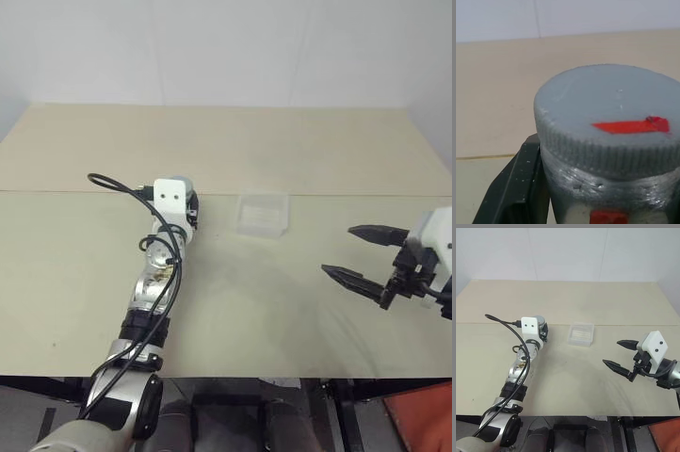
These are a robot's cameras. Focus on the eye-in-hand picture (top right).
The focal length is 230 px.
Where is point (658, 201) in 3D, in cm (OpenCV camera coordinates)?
(2.4, 2.4, 5.8)

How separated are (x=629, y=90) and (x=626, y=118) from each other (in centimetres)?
1.2

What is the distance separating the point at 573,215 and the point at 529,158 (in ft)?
0.069

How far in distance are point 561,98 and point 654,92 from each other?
27mm

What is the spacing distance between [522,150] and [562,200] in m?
0.020

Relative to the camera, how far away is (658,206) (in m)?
0.059

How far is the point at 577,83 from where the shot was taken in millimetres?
69

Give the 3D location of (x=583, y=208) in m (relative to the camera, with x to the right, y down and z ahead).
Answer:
(0.004, 0.026, 0.061)

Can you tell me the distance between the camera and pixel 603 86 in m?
0.067

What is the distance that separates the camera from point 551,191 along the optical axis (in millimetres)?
69

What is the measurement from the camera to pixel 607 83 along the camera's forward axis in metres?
0.068

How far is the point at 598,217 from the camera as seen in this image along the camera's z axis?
0.194 feet

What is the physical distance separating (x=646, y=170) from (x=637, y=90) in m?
0.024

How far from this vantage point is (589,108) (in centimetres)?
6.0

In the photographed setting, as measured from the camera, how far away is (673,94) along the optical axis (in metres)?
0.065

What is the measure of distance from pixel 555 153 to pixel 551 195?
0.069 feet

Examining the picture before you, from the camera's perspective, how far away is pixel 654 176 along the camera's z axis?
0.054 meters

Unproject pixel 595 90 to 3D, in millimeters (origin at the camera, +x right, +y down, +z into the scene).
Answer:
(8, -6, 66)
